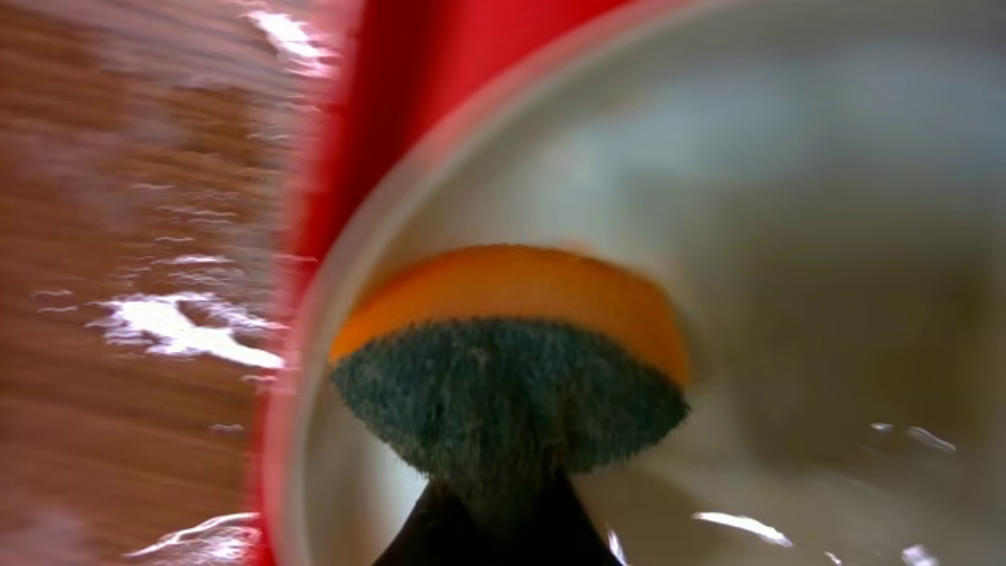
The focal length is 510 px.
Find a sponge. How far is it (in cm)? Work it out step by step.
Pixel: (508, 356)
Endpoints: (393, 447), (646, 280)
Size in pixels = sqrt((646 - 393)**2 + (447 - 280)**2) = 303 px
Physical size ~ 5.6 cm
Depth = focal length * physical size / size in pixels = 510 * 5.6 / 303 = 9.4 cm
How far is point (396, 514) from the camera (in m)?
0.12
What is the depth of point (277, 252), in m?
0.10
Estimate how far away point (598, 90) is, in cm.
8.7
